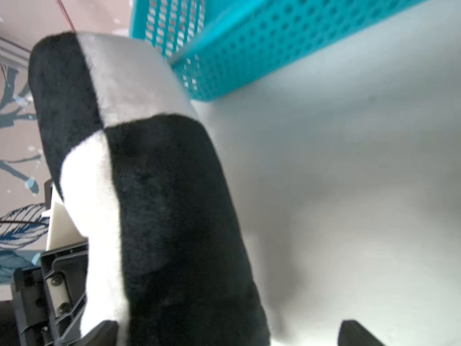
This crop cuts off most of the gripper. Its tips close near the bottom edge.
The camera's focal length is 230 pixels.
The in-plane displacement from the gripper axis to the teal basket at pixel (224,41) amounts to 0.003 m left and 0.116 m up.
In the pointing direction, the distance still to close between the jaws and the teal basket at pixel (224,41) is 0.177 m.
